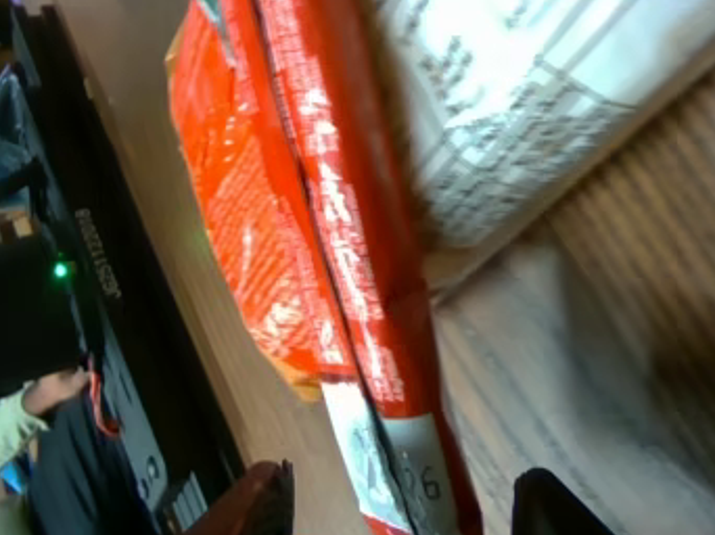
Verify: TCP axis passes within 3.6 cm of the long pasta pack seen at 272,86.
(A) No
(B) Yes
A

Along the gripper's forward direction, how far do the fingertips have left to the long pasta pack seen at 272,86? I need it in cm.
1.9 cm

